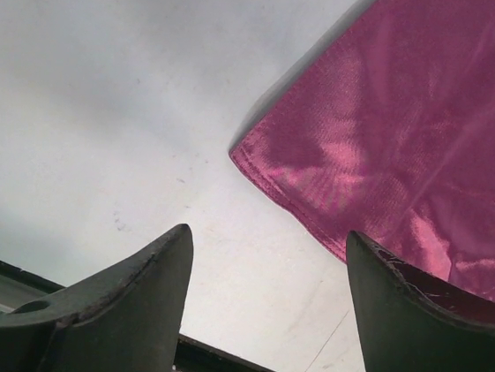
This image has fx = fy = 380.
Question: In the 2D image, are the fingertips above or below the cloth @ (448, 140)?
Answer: below

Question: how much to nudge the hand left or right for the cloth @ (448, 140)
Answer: 10.7 centimeters to the right

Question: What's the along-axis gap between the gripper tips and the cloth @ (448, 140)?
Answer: 8.5 centimeters

